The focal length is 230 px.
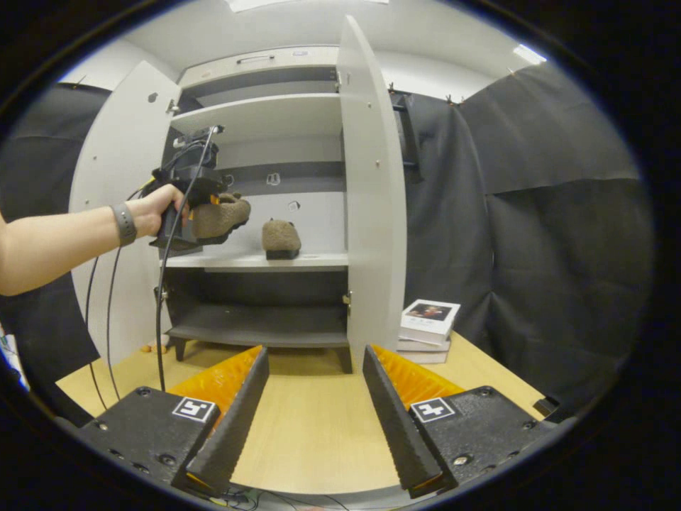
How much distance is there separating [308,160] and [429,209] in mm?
618

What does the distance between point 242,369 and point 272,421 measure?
0.336 m

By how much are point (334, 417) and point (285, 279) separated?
48.1 cm

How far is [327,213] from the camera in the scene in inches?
28.17

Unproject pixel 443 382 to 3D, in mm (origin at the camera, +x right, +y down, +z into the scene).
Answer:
(54, 71, 89)

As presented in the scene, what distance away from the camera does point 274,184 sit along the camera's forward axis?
695mm

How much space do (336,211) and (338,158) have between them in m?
0.206

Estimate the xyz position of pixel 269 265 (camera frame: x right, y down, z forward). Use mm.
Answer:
(-139, 23, 428)

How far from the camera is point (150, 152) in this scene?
344 millimetres

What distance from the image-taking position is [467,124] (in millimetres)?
888

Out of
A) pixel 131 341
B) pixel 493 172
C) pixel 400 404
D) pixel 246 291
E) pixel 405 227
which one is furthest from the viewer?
pixel 493 172

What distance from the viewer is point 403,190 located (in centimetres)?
20.1

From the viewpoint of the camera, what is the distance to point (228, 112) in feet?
1.418

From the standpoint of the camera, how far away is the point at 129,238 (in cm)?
18.9

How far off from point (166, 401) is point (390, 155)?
257 millimetres

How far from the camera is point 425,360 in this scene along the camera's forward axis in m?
0.512

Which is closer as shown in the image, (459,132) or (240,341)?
(240,341)

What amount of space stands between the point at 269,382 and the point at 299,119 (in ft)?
2.578

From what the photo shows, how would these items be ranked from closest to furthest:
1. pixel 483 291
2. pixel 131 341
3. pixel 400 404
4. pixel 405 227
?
pixel 400 404
pixel 405 227
pixel 131 341
pixel 483 291

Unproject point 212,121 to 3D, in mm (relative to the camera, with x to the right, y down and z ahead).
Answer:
(-345, -441, 456)

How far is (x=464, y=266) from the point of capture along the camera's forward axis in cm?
101.1

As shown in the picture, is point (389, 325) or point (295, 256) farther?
point (295, 256)

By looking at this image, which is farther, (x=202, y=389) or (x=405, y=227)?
(x=405, y=227)
